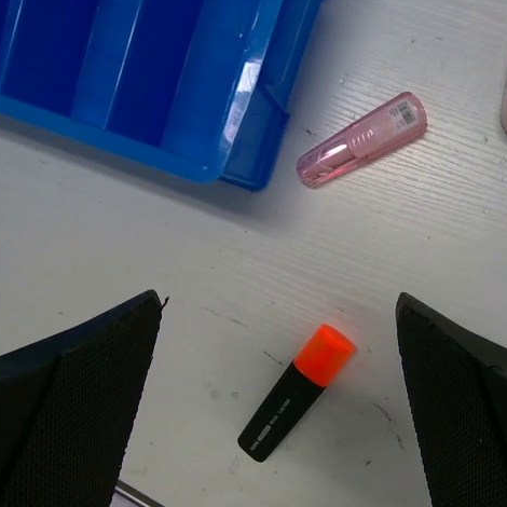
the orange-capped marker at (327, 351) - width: 2.6 centimeters
